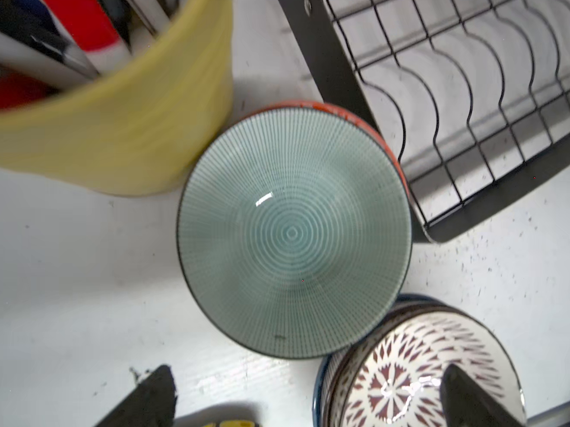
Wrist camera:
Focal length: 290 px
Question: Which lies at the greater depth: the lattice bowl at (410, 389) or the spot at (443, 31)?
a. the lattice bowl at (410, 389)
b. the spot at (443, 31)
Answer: b.

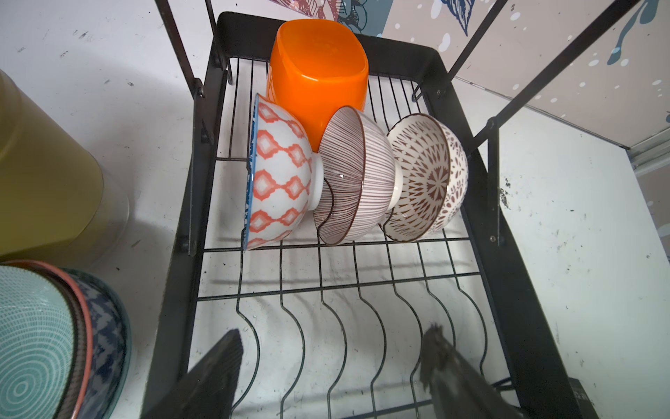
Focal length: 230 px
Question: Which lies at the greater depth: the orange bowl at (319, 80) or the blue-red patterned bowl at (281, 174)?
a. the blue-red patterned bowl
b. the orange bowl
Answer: b.

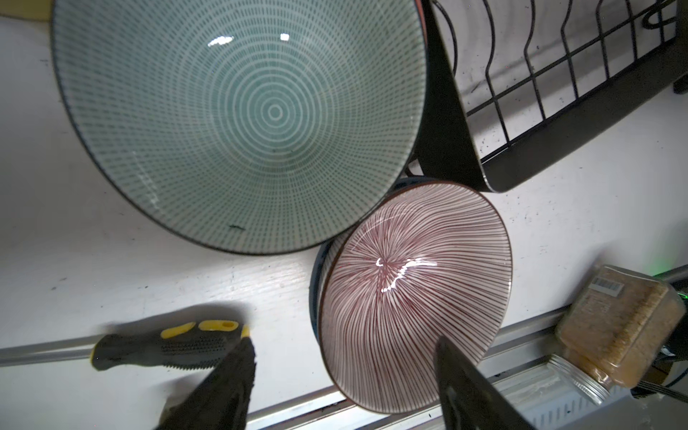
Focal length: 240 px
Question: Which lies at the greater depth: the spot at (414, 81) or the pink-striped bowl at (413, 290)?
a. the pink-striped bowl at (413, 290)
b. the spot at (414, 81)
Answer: a.

